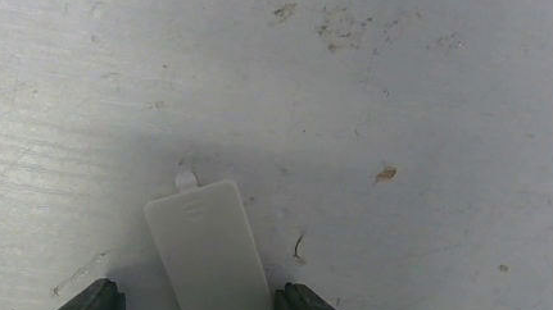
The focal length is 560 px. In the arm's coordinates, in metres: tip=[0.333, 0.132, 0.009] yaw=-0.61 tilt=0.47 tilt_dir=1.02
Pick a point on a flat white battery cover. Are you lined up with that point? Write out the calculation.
Flat white battery cover: pixel (209, 259)
Spot straight below the gripper: (197, 290)
Offset right in the picture ≈ 0.003 m
Offset up in the picture ≈ 0.010 m
Picture right, in the arm's axes = (cos(yaw), sin(yaw)) = (cos(-0.61), sin(-0.61)) = (0.820, -0.573)
Picture up, in the arm's axes = (-sin(yaw), cos(yaw)) = (0.573, 0.820)
Move = offset right × picture right + offset up × picture up = 0.003 × (0.820, -0.573) + 0.010 × (0.573, 0.820) = (0.008, 0.006) m
New position = tip + move = (0.333, 0.132) + (0.008, 0.006) = (0.341, 0.138) m
Distance to move = √(0.008² + 0.006²) = 0.010 m
Lined up (within 0.02 m)? 0.010 < 0.02, so yes
